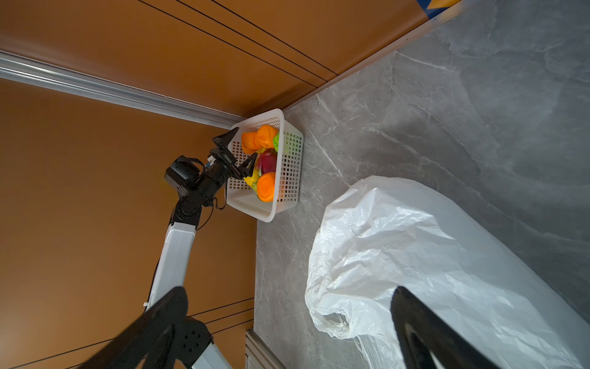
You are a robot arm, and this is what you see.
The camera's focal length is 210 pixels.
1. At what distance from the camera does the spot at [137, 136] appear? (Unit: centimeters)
It's 62 cm away.
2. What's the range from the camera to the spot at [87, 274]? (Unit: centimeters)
I'd say 53 cm.
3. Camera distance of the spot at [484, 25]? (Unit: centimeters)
It's about 29 cm away.
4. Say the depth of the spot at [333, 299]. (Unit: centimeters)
Around 28 cm.
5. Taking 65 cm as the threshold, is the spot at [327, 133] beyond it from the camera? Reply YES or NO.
NO
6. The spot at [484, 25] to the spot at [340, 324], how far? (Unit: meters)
That's roughly 0.48 m.
